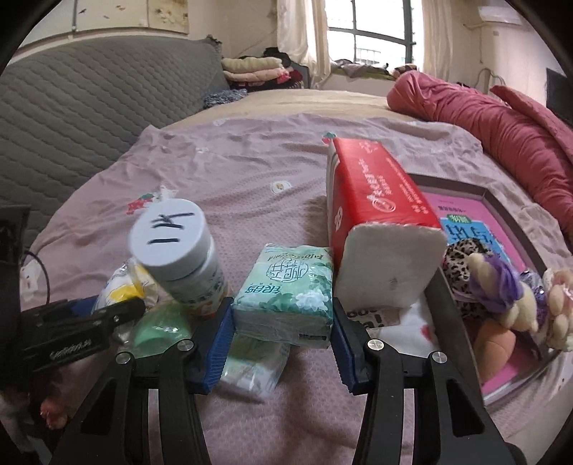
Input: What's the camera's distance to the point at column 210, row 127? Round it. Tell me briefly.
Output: Roughly 0.57 m from the viewpoint.
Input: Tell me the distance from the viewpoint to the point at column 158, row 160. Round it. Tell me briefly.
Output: 0.45 m or so.
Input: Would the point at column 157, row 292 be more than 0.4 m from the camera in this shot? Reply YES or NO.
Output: NO
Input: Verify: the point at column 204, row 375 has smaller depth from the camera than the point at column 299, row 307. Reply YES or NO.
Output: YES
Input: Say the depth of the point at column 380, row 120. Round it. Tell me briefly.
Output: Its depth is about 0.56 m.
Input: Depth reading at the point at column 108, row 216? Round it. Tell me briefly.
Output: I'd say 0.29 m.
